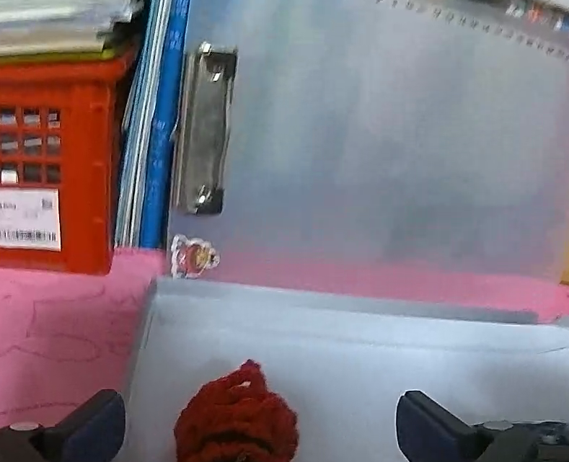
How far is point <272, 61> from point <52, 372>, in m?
They're about 0.220m apart.
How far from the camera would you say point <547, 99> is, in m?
About 0.365m.
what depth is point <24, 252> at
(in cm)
It's roughly 33.6cm from the lens.
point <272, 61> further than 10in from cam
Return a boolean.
true
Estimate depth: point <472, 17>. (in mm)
Approximately 331mm.
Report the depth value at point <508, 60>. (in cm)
The depth is 34.8cm.
